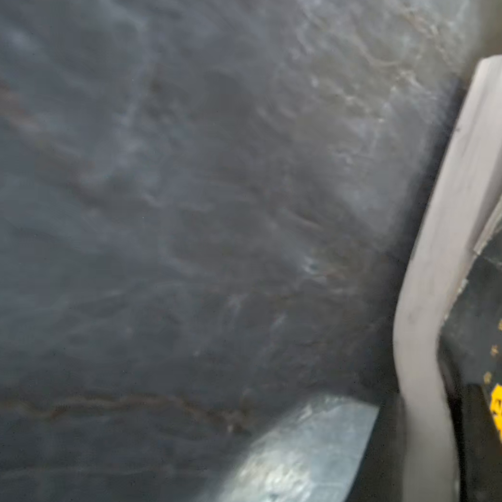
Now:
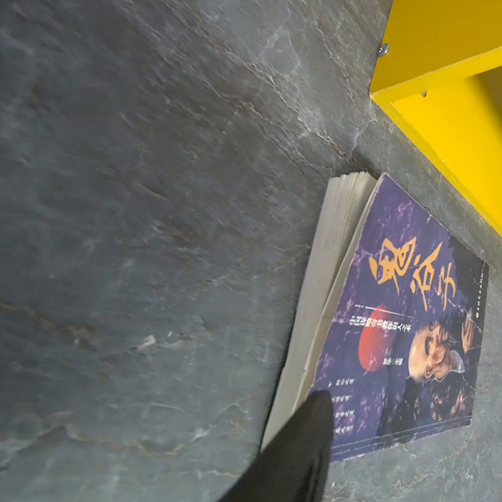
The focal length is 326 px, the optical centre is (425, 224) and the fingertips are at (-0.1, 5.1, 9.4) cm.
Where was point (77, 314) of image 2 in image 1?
[227, 393]
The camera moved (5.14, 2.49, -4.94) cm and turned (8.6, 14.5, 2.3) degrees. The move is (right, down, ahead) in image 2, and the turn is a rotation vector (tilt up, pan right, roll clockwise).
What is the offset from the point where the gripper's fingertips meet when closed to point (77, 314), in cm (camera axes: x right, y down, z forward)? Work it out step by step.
In image 1: (227, 393)
Lens distortion: small
Corrected for the turn = (227, 393) rotated by (-8.6, -14.5, -2.3) degrees = (66, 527)
Shift in y = 527 - 314 = 213 px
Pixels from centre = 527 - 224 = 303 px
Depth = (focal length * move down - pixels from centre * move ahead) / shift = (326 * 2.49 - 303 * (-4.94)) / 213 = (811.74 - (-1496.82)) / 213 = 2308.56 / 213 = 10.8 cm
Right of the camera ~ -11.6 cm
Down from the camera ~ 2.8 cm
Offset = (right, down, depth) - fingertips = (-11.6, 2.8, 10.8) - (-0.1, 5.1, 9.4) = (-11.5, -2.3, 1.4) cm
Would closing now pinch that exact spot? no
